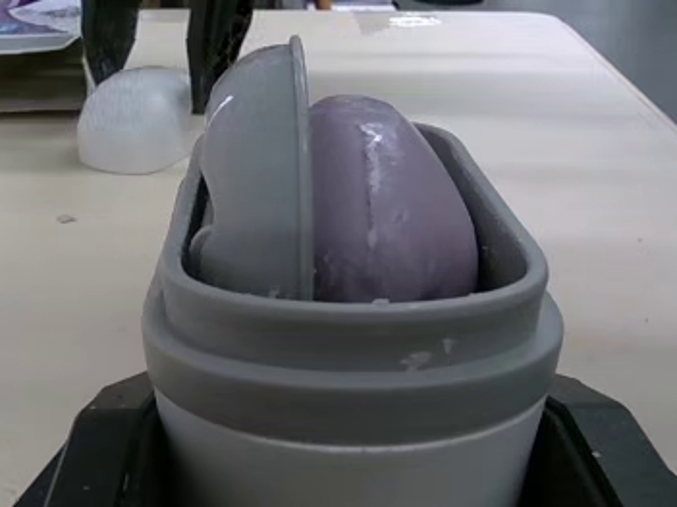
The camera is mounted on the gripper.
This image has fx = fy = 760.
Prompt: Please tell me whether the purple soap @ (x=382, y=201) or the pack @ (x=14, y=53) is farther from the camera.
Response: The pack.

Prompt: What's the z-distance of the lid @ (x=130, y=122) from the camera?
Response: 302 millimeters.

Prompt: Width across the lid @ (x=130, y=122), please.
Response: 45 millimeters.

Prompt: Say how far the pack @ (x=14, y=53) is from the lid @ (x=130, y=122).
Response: 77 millimeters.

